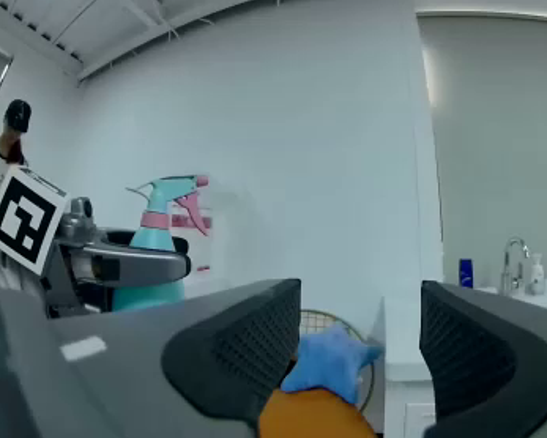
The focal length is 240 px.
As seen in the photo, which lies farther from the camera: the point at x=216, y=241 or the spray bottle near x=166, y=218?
the point at x=216, y=241
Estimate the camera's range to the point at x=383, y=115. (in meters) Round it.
about 0.93m
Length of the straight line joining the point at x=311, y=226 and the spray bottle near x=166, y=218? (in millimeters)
about 845mm
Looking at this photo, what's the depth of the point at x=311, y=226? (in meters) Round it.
about 1.07m
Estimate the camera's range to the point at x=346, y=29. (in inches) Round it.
about 42in
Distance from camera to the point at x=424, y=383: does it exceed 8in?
yes
